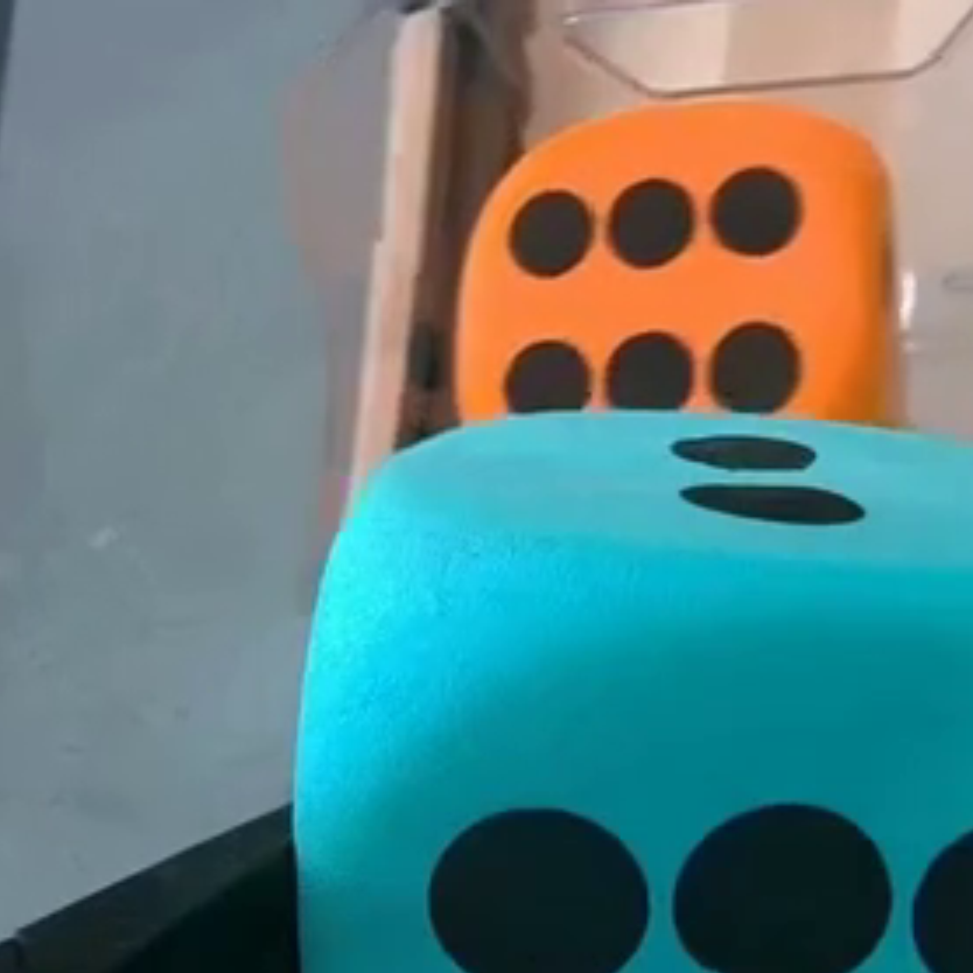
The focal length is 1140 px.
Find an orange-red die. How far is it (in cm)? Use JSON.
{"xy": [677, 271], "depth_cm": 20.1}
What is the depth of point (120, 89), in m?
1.402
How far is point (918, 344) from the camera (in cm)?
27.5
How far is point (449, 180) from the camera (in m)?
0.298
